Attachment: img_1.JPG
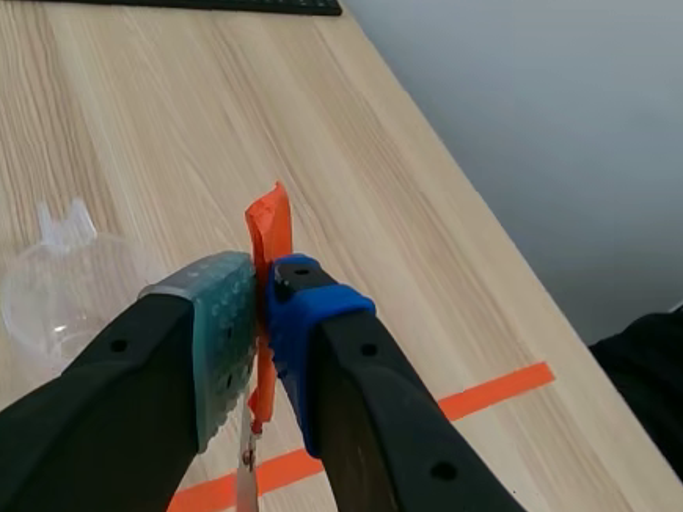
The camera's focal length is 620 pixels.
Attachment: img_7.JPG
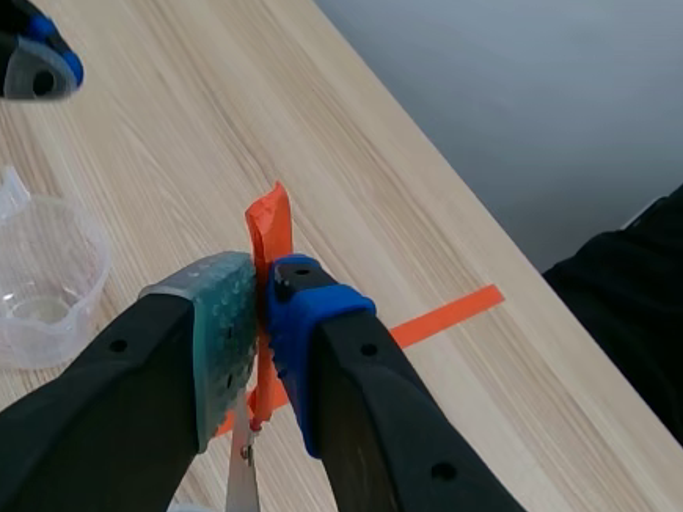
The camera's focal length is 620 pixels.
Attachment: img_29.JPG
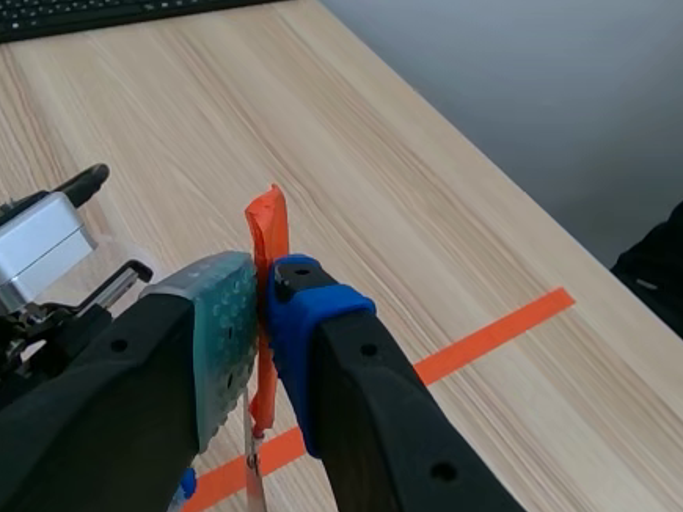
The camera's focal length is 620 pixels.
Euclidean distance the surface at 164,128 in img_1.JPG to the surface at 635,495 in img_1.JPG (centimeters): 53
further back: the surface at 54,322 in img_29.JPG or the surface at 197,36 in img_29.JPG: surface at 197,36 in img_29.JPG
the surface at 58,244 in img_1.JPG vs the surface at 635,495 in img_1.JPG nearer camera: surface at 58,244 in img_1.JPG
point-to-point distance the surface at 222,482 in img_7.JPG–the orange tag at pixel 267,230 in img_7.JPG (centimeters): 32
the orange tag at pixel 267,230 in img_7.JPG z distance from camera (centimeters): 12
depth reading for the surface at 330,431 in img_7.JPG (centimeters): 10
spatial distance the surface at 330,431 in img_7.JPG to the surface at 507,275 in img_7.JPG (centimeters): 54
